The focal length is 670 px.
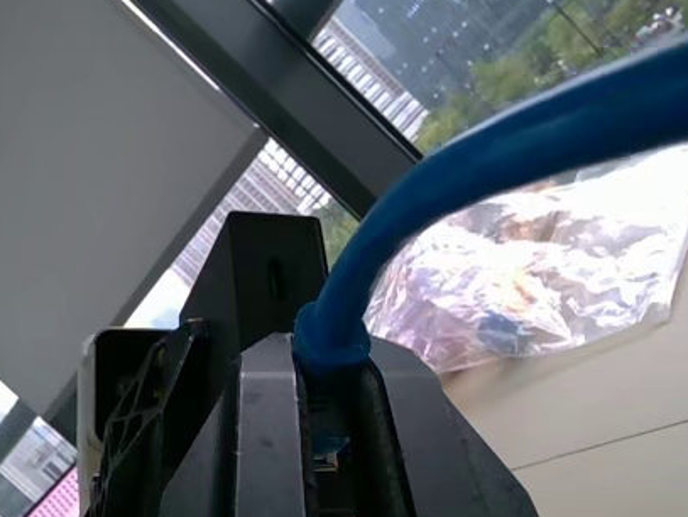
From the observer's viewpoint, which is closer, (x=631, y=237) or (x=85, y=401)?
(x=85, y=401)

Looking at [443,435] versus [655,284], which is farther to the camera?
[655,284]

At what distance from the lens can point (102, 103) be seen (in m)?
1.10

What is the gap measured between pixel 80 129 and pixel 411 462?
1.17 m

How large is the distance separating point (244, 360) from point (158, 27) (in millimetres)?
1097

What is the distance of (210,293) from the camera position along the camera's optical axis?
15.0 centimetres

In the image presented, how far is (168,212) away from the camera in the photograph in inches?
45.48

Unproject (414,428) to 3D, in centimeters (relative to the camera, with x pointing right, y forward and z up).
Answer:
(0.7, 7.1, -1.8)

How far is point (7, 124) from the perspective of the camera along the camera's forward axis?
1.12 m

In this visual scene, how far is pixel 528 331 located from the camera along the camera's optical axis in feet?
1.49

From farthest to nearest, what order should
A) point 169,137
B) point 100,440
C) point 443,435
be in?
point 169,137
point 100,440
point 443,435

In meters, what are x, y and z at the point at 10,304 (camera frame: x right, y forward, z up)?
(-0.665, 1.269, -0.091)

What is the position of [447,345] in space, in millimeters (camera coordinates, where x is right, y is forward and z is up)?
(75, 497, -65)

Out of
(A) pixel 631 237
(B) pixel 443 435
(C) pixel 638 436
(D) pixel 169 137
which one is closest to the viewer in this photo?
(B) pixel 443 435

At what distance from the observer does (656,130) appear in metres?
0.05

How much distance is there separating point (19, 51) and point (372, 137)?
24.16 inches

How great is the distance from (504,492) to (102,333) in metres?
0.18

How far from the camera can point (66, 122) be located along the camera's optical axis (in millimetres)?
1109

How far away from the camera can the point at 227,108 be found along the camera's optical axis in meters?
1.08

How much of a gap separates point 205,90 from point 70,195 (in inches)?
12.42

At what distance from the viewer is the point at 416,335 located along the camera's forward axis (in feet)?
1.71

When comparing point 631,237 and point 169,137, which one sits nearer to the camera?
point 631,237
